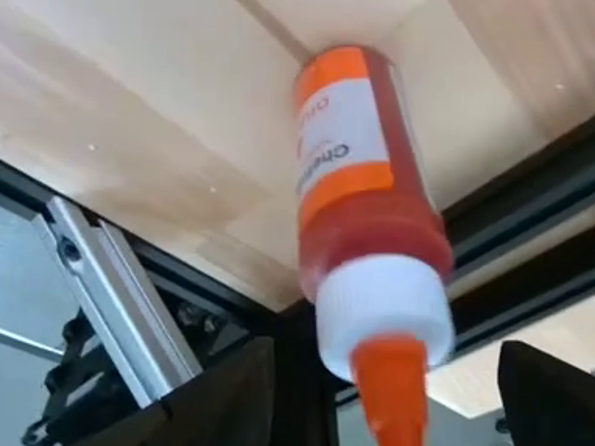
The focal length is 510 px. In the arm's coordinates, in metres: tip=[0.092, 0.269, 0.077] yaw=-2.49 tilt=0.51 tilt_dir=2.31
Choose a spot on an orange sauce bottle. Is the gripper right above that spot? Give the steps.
Orange sauce bottle: at (349, 162)
Going straight down, the gripper lands at: (359, 107)
Error right in the picture ≈ -0.007 m
Error up in the picture ≈ 0.022 m (measured parallel to the ground, though from here the point appears below the landing spot)
Picture right, in the arm's axes = (cos(yaw), sin(yaw)) = (cos(-2.49), sin(-2.49)) = (-0.795, -0.606)
Picture up, in the arm's axes = (-sin(yaw), cos(yaw)) = (0.606, -0.795)
Move = error right * picture right + error up * picture up = -0.007 * (-0.795, -0.606) + 0.022 * (0.606, -0.795) = (0.019, -0.013) m
Target = tip + move = (0.092, 0.269) + (0.019, -0.013) = (0.111, 0.256) m
Length of the move = sqrt(0.019^2 + (-0.013)^2) = 0.023 m
Lined up (within 0.02 m)? 0.023 >= 0.02, so no
